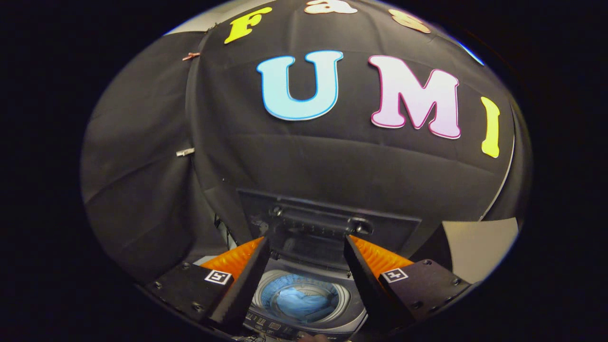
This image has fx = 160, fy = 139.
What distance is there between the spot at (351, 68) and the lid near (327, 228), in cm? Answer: 53cm
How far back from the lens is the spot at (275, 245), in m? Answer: 0.36m
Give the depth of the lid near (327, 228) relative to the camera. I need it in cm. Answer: 25cm
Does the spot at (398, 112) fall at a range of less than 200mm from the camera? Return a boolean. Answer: False
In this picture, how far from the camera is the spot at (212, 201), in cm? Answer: 85cm
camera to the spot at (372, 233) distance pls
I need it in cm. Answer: 25cm
